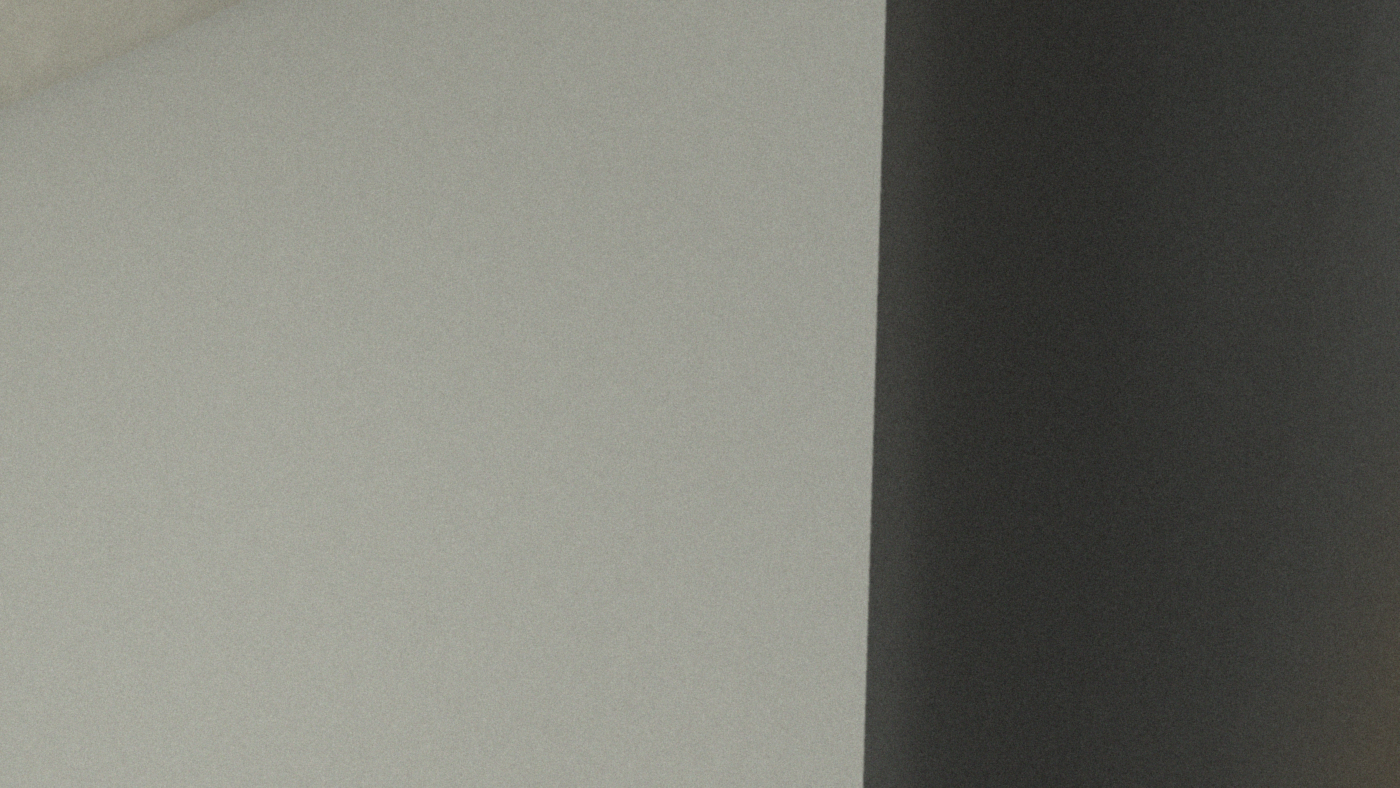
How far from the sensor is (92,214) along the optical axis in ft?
8.526

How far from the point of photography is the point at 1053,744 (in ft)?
0.536

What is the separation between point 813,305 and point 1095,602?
229.1 centimetres

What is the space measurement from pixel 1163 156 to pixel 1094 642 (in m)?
0.044

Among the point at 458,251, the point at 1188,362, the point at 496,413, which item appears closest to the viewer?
the point at 1188,362

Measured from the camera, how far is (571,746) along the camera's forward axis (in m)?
1.820

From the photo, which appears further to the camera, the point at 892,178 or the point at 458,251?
the point at 458,251

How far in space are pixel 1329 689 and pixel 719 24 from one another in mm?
3011

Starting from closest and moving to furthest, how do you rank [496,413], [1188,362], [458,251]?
[1188,362] < [496,413] < [458,251]

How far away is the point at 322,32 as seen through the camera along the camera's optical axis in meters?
3.060

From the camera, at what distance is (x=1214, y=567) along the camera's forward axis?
0.147 meters

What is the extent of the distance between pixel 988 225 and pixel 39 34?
292.8 centimetres

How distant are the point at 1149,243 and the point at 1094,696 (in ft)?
0.141

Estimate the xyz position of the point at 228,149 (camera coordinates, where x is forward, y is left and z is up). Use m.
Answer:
(2.748, 0.674, 0.350)

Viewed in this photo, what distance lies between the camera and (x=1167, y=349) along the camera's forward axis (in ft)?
0.455

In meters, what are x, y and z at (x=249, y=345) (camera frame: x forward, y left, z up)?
(2.352, 0.551, 0.059)

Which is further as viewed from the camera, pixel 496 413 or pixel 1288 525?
pixel 496 413

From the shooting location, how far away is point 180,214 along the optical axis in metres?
2.601

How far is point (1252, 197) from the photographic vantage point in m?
0.130

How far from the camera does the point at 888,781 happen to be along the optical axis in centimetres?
19.1

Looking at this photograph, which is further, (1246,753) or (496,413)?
(496,413)

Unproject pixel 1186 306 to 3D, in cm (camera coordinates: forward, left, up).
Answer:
(13.6, -3.4, 0.6)

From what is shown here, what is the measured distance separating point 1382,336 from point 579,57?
292.0 cm
